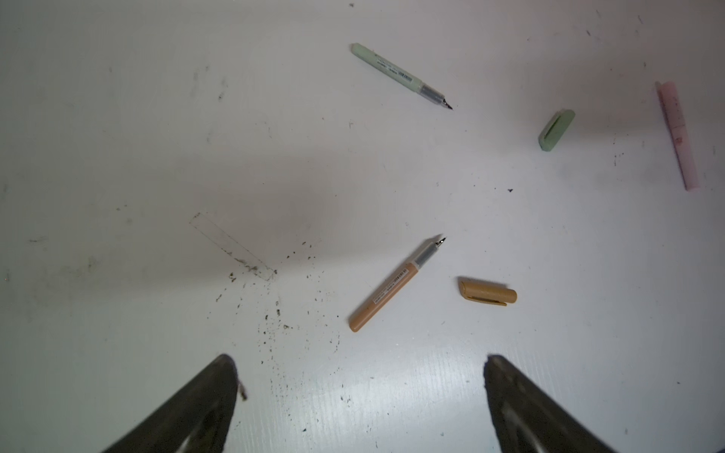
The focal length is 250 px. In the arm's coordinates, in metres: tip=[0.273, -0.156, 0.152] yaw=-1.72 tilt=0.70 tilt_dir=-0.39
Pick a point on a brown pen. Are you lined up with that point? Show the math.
Brown pen: at (401, 277)
Where the gripper would land if lowered straight down: (332, 319)
Offset right in the image ≈ 0.065 m
Offset up in the image ≈ 0.034 m
Image right, in the arm's axes = (cos(yaw), sin(yaw)) = (cos(-1.72), sin(-1.72)) = (-0.149, -0.989)
Image up, in the arm's axes = (-sin(yaw), cos(yaw)) = (0.989, -0.149)
Move = offset right * image right + offset up * image up = 0.065 * (-0.149, -0.989) + 0.034 * (0.989, -0.149) = (0.024, -0.069) m
New position = tip + move = (0.273, -0.156) + (0.024, -0.069) = (0.297, -0.225) m
Distance to move = sqrt(0.024^2 + (-0.069)^2) = 0.073 m
Lined up (within 0.02 m)? 0.073 >= 0.02, so no
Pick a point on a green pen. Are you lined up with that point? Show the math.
Green pen: at (406, 79)
Where the gripper would land if lowered straight down: (332, 319)
Offset right in the image ≈ 0.074 m
Offset up in the image ≈ 0.230 m
Image right, in the arm's axes = (cos(yaw), sin(yaw)) = (cos(-1.72), sin(-1.72)) = (-0.149, -0.989)
Image up, in the arm's axes = (-sin(yaw), cos(yaw)) = (0.989, -0.149)
Move = offset right * image right + offset up * image up = 0.074 * (-0.149, -0.989) + 0.230 * (0.989, -0.149) = (0.216, -0.107) m
New position = tip + move = (0.273, -0.156) + (0.216, -0.107) = (0.489, -0.263) m
Distance to move = sqrt(0.216^2 + (-0.107)^2) = 0.241 m
Lined up (within 0.02 m)? 0.241 >= 0.02, so no
